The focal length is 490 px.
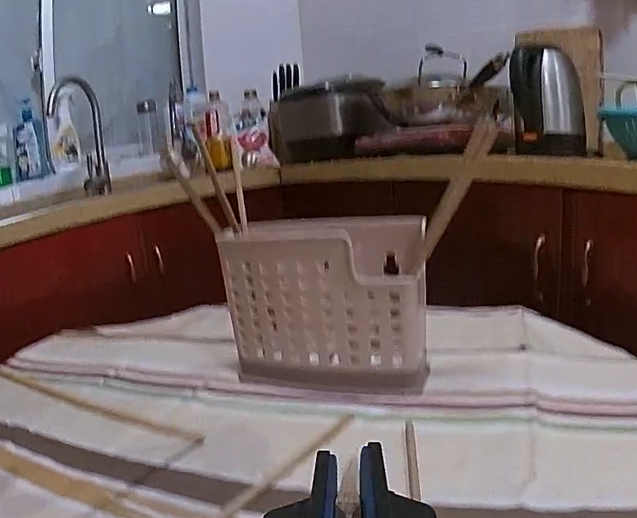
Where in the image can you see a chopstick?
[345,485]

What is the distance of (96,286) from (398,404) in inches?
29.60

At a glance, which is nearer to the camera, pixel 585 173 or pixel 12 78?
pixel 585 173

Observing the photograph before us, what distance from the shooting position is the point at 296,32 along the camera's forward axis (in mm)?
1864

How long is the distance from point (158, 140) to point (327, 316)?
1385mm

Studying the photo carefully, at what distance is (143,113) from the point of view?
157.6 cm

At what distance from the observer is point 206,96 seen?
1508 mm

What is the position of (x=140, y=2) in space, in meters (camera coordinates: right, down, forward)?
(-0.683, -1.018, 1.613)

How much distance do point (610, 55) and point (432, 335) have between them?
0.979 metres

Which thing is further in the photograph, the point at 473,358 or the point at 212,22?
the point at 212,22

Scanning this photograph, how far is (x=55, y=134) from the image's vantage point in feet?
4.506

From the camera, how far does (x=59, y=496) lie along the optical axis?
302 mm

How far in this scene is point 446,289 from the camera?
87.4 centimetres

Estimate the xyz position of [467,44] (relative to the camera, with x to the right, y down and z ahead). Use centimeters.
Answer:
(43.2, -66.4, 132.6)

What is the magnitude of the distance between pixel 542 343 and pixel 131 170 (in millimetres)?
1378

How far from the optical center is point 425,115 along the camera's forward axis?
1.076m

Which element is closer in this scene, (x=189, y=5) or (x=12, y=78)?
(x=12, y=78)

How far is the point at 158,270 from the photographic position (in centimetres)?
101.5
